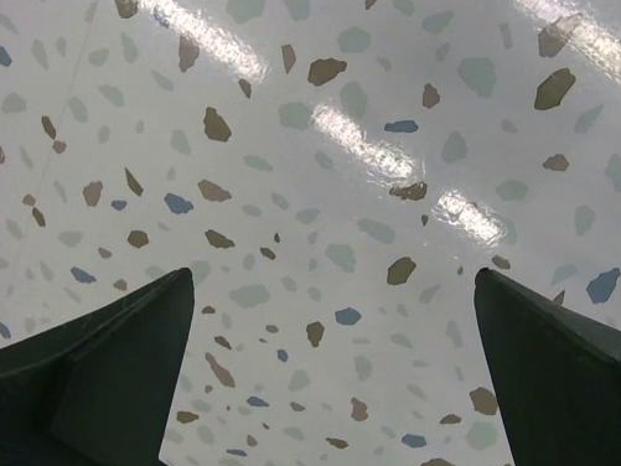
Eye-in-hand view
[request] Which is the more distant of the point at x=236, y=335 and the point at x=129, y=122?
[reply] the point at x=236, y=335
[request] What depth does the camera see the point at x=61, y=119 at? [m] Roughly is fine.
[reply] approx. 0.29 m
[request] distance camera the point at x=544, y=460
[m] Roughly is fine.
[reply] approx. 0.10 m
[request] When you look at this photo, can you tell me which of the two, the point at x=576, y=62 or the point at x=35, y=260, is positioned farther away from the camera that took it?
[reply] the point at x=35, y=260
[request] Guess how far the point at x=132, y=224 is from the lens. [m] Roughly is fine.
[reply] approx. 0.31 m
